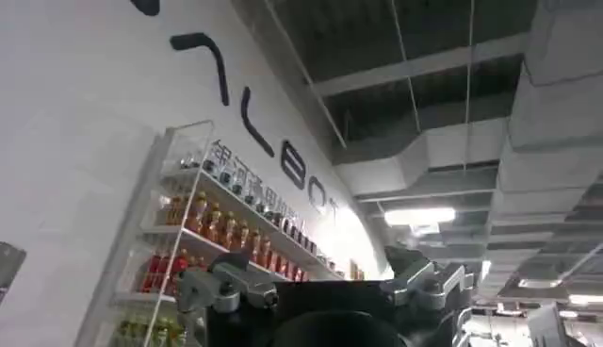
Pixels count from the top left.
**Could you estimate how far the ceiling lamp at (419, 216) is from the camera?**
4.5 metres or so.

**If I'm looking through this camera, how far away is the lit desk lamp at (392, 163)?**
I don't see a lit desk lamp.

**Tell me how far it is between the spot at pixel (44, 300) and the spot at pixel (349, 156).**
Close to 3.2 metres.

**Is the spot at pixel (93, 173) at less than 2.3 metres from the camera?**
yep

